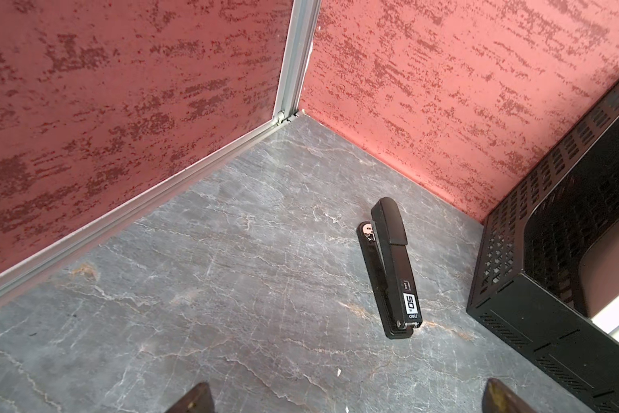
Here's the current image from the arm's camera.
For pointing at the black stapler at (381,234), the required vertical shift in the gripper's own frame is down.
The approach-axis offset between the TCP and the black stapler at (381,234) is 22.2cm.
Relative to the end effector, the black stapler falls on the right.
